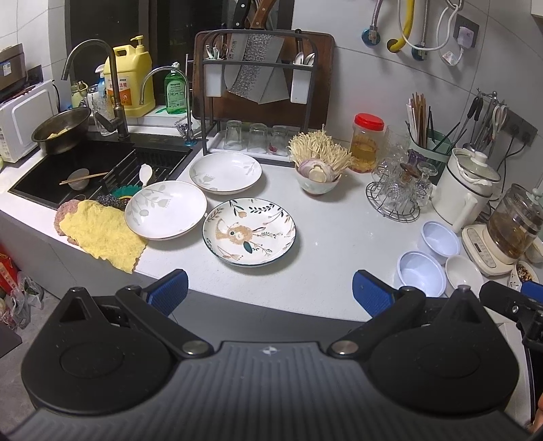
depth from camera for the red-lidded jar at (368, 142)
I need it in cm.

69.7 centimetres.

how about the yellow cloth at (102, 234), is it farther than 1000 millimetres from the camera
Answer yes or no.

No.

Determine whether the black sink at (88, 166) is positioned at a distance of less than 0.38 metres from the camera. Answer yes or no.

No.

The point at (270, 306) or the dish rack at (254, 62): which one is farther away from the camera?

The dish rack at (254, 62).

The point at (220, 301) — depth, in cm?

41.5 centimetres.

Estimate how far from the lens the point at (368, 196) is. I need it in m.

0.657 metres.

